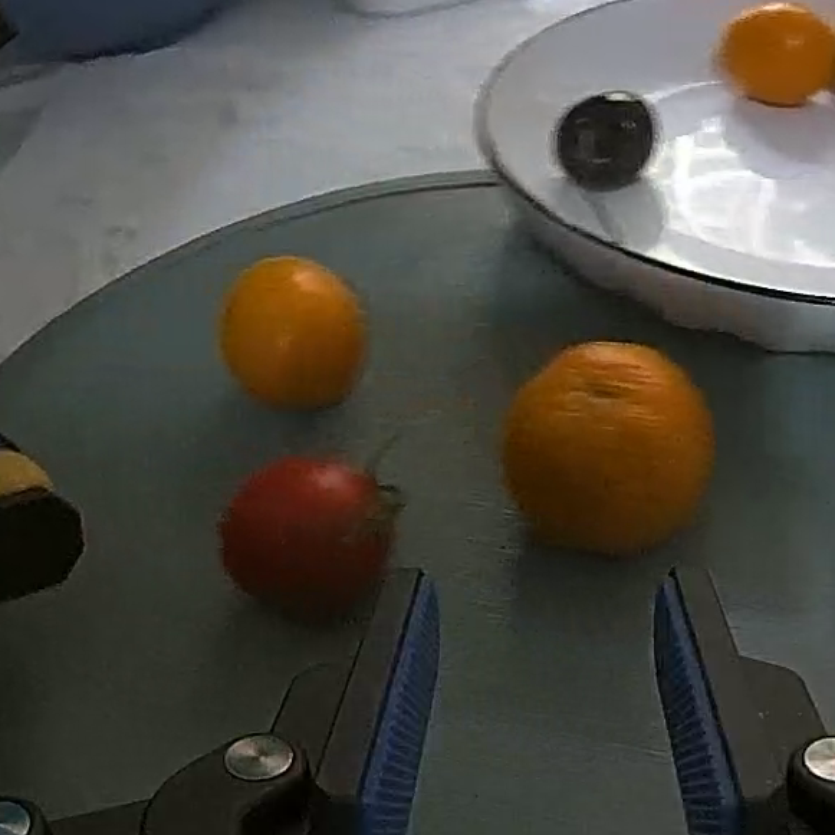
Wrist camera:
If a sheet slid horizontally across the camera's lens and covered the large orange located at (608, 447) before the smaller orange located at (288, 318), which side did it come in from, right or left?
Right.

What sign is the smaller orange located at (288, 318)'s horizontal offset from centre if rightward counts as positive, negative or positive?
Negative.

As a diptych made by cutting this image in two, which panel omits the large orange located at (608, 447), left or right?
Left.

